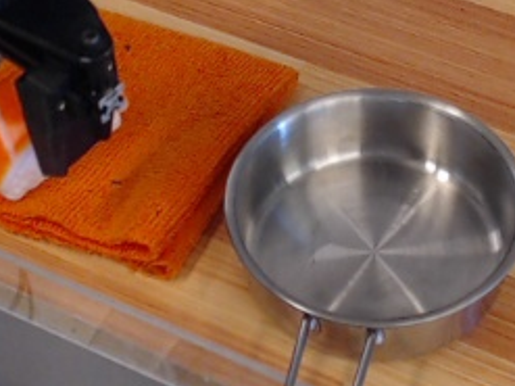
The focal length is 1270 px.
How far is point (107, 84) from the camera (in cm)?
37.4
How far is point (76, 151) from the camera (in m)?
0.408
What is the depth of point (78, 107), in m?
0.381
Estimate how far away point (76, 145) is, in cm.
40.6
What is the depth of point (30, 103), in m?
0.380
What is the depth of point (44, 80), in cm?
37.1
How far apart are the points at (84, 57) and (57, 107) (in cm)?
2.4
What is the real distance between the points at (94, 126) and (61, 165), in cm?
1.8
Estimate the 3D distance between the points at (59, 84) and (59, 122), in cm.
1.4
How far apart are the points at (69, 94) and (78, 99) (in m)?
0.005
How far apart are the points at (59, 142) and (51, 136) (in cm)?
0.3
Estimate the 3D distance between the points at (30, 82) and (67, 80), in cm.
1.2
